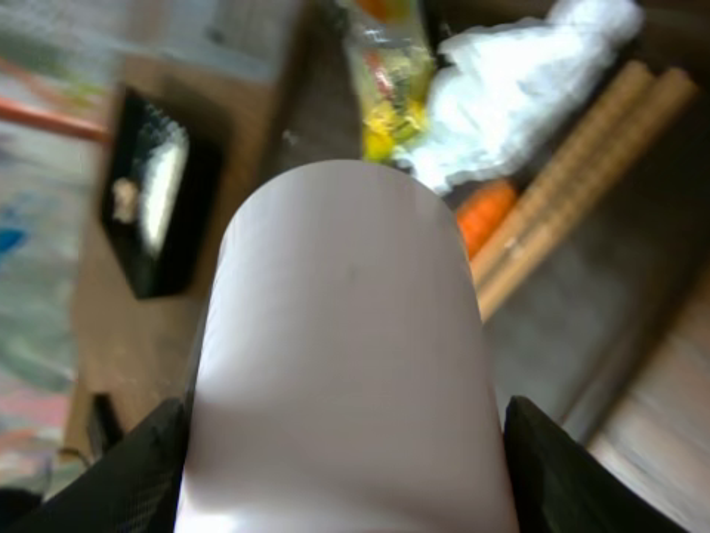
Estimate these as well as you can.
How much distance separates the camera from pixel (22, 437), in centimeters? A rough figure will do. Pixel (22, 437) sits about 104 centimeters away.
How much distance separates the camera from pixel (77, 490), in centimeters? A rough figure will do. Pixel (77, 490) sits about 6 centimeters away.
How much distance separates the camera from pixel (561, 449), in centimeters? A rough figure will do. Pixel (561, 449) sits about 7 centimeters away.
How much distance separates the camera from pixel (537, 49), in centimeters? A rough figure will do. Pixel (537, 49) sits about 19 centimeters away.
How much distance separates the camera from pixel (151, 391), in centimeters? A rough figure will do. Pixel (151, 391) sits about 56 centimeters away.
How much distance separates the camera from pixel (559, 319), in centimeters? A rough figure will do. Pixel (559, 319) sits about 20 centimeters away.
